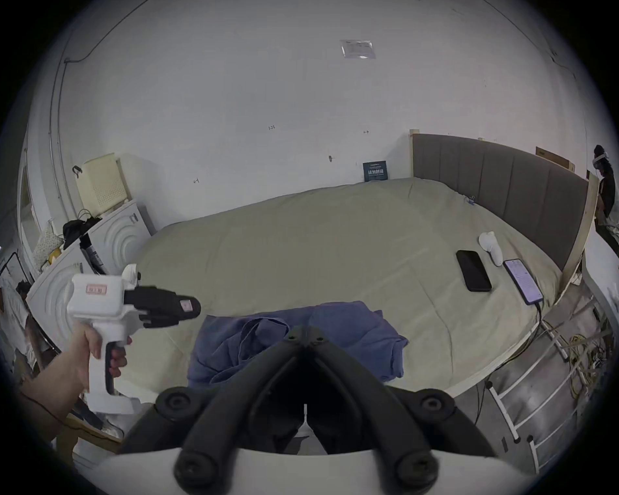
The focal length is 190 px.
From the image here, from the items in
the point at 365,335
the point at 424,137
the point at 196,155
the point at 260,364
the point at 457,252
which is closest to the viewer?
the point at 260,364

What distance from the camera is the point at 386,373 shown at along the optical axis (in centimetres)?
20.1

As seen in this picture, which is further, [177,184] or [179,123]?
[177,184]

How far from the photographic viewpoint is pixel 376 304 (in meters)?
0.361

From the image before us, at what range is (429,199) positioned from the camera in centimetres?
69.6

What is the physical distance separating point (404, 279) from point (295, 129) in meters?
1.087

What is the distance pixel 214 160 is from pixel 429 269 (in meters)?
1.346

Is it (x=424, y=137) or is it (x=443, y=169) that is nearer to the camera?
(x=443, y=169)

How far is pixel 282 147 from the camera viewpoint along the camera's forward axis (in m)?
1.084

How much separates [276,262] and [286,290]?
0.409 feet

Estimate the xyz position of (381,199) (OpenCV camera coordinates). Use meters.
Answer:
(0.339, -0.223, 0.808)

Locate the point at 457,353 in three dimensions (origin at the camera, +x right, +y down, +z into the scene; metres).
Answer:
(0.263, 0.188, 0.224)

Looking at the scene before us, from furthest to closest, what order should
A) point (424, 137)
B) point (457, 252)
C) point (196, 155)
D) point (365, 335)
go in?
point (196, 155) → point (424, 137) → point (457, 252) → point (365, 335)

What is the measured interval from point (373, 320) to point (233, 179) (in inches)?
48.80

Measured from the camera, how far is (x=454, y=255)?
416 mm

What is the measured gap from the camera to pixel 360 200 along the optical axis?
0.848 metres

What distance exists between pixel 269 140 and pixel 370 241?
3.123 ft

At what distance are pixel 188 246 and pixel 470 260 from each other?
111.0cm

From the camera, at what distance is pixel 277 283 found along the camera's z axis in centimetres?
46.6

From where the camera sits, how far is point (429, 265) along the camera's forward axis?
0.413m

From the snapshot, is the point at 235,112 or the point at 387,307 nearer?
the point at 387,307

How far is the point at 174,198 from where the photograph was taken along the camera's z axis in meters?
1.187

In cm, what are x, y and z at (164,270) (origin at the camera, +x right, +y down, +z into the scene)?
(-61.2, 9.9, 62.1)
